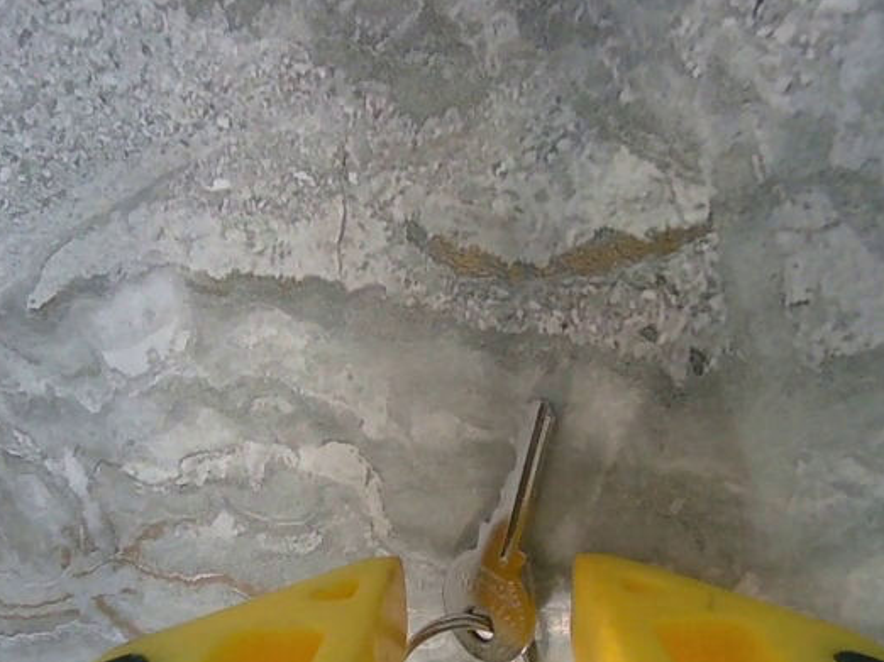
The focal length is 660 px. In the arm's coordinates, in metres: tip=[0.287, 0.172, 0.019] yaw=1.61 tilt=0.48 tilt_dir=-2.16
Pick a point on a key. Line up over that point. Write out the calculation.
Key: pixel (486, 576)
Where the gripper would land: (490, 586)
Gap right in the picture: about -0.001 m
Gap up in the picture: about 0.002 m
Picture right, in the arm's axes = (cos(yaw), sin(yaw)) = (cos(1.61), sin(1.61)) = (-0.039, 0.999)
Picture up, in the arm's axes = (-sin(yaw), cos(yaw)) = (-0.999, -0.039)
Move = gap right * picture right + gap up * picture up = -0.001 * (-0.039, 0.999) + 0.002 * (-0.999, -0.039) = (-0.002, -0.001) m
New position = tip + move = (0.287, 0.172) + (-0.002, -0.001) = (0.285, 0.171) m
Distance to move = sqrt((-0.002)^2 + (-0.001)^2) = 0.002 m
Lined up before moving (within 0.02 m)? 0.002 < 0.02, so yes
